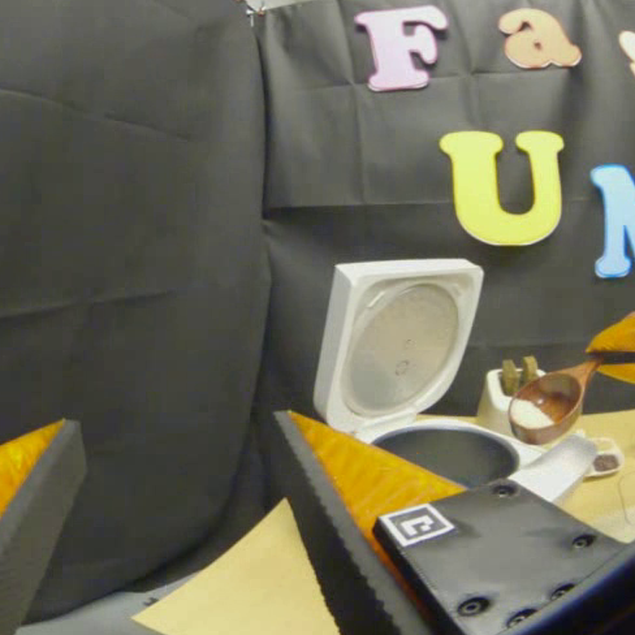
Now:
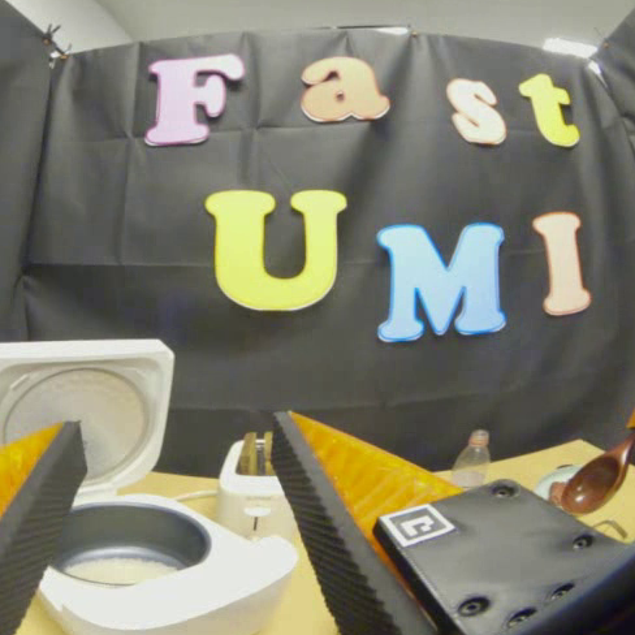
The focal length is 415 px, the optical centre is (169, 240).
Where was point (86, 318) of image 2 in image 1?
[333, 260]
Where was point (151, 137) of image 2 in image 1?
[374, 83]
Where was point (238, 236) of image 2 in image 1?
[473, 174]
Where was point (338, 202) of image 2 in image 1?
[557, 142]
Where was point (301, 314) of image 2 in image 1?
[532, 249]
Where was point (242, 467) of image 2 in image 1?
[507, 391]
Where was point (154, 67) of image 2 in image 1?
[359, 18]
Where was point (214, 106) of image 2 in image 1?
[427, 53]
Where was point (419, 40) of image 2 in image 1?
out of view
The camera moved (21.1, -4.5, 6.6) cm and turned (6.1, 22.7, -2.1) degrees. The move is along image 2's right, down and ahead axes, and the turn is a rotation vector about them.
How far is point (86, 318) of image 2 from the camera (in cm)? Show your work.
In image 1: (333, 260)
Lens distortion: too large to triangulate
Depth by eye ≈ 103.8 cm
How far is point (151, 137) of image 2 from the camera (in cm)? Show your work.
In image 1: (374, 83)
Lens distortion: too large to triangulate
Depth by eye ≈ 113.8 cm
